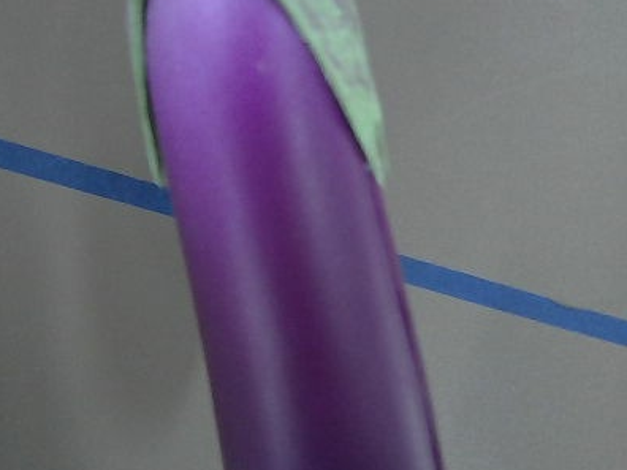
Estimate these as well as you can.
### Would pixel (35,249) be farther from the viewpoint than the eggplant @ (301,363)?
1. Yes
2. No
1. Yes

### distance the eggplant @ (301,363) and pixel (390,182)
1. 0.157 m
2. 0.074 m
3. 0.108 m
1. 0.157 m

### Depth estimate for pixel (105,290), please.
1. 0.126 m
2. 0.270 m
2. 0.270 m

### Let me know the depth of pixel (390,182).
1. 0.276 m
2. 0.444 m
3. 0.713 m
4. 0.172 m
1. 0.276 m

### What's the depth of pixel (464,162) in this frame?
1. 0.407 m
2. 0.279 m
2. 0.279 m

